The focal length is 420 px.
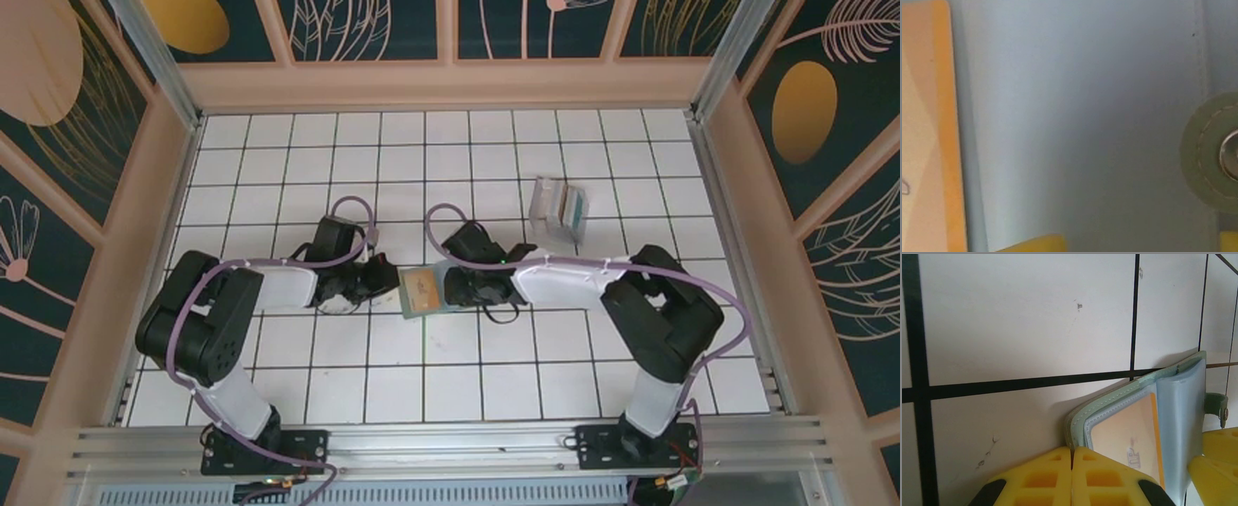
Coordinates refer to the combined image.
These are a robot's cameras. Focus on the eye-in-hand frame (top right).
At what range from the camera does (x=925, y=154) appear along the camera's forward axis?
0.384 ft

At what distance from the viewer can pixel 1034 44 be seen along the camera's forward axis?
0.098 metres

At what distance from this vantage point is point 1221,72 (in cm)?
8.3

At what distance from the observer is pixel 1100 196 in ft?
0.311

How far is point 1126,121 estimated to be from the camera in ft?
0.298

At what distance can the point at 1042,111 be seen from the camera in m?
0.099

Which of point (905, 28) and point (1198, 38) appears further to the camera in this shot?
point (905, 28)

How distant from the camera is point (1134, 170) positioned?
0.300ft

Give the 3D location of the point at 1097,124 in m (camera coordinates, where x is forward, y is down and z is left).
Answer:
(0.094, 0.000, -0.006)

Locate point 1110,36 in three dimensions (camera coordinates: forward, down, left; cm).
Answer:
(9.0, -2.0, -0.9)

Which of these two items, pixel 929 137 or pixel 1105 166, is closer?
pixel 1105 166

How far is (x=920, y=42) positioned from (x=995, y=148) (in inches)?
1.39

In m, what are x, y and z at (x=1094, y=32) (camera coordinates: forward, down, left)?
(0.092, -0.021, -0.005)

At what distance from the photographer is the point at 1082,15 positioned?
9.2 centimetres

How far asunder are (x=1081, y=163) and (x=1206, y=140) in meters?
0.033

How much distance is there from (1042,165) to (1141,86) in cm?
3.0

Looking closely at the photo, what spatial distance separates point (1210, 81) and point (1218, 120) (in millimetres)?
16

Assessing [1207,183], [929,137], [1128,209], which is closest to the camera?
[1207,183]

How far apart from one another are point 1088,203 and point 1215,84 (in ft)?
0.127

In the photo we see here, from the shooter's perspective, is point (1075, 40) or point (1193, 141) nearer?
point (1193, 141)

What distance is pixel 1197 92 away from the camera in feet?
0.278

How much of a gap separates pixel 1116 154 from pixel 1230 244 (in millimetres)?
30

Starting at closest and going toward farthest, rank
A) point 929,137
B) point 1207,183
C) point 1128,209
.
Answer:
point 1207,183 → point 1128,209 → point 929,137
